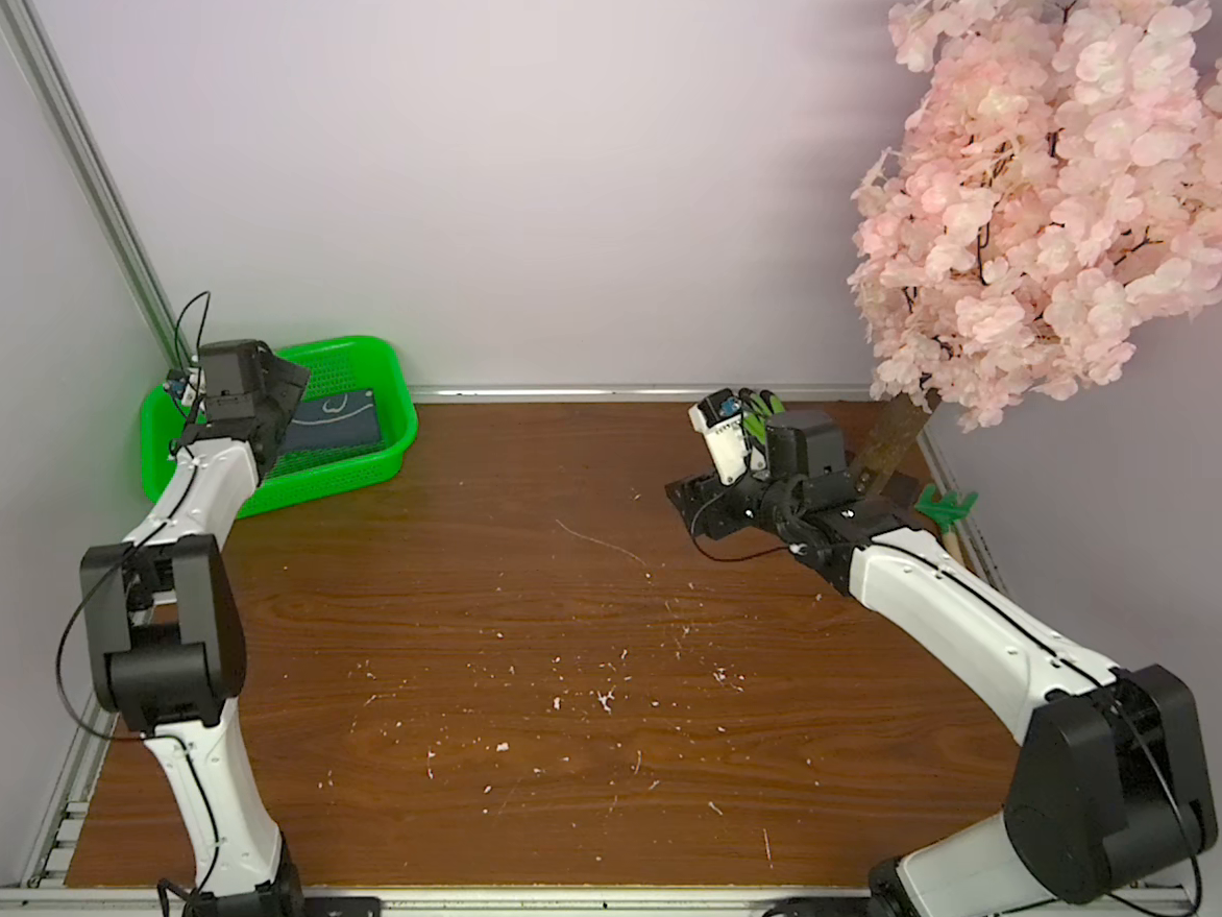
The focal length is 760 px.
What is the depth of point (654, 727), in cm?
88.7
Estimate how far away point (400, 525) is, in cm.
110.5
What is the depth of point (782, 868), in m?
0.792
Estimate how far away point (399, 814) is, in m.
0.832
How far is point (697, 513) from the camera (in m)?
0.796
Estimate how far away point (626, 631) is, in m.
0.972
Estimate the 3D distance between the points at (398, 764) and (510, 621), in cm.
22.0
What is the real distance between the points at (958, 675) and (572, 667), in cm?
48.2
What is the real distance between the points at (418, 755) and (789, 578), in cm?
53.4
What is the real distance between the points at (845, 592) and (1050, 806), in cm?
20.7
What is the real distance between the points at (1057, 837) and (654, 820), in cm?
45.1
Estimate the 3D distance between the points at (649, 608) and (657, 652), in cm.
6.4
